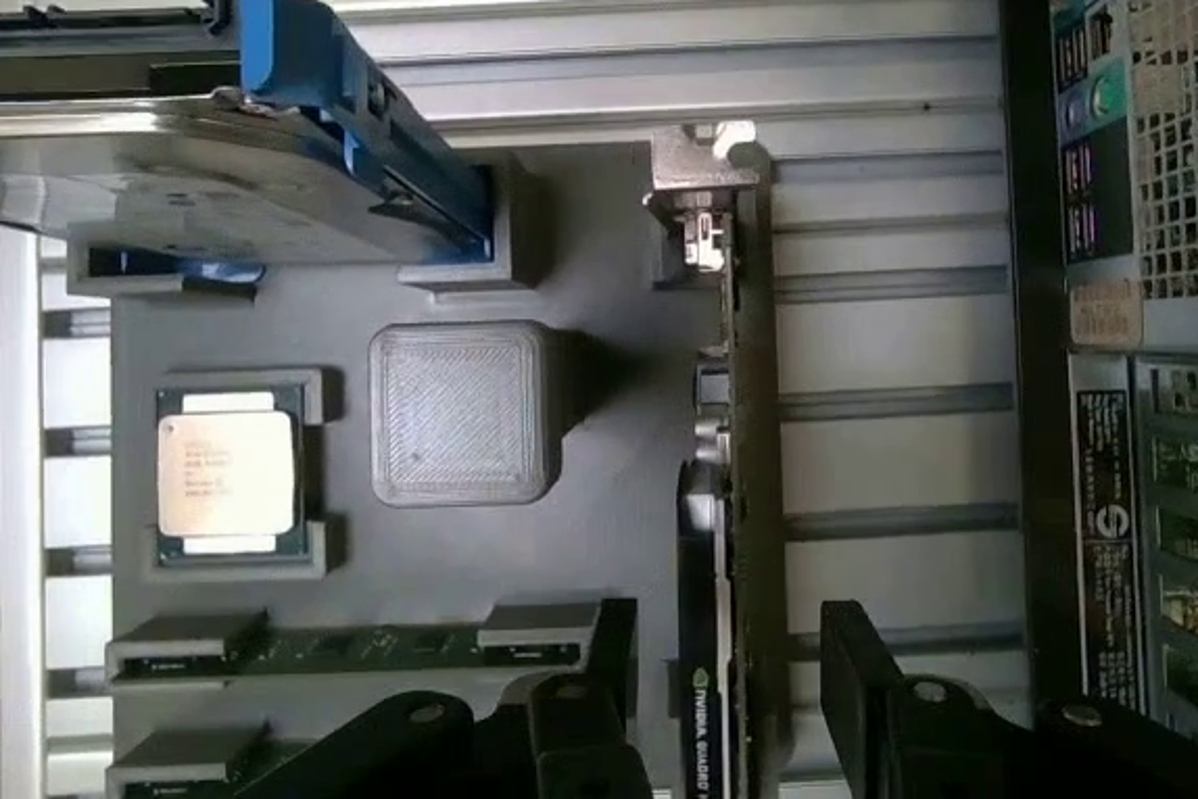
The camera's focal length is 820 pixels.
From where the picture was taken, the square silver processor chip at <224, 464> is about 252 mm away.
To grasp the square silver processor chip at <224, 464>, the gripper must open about 43 mm.
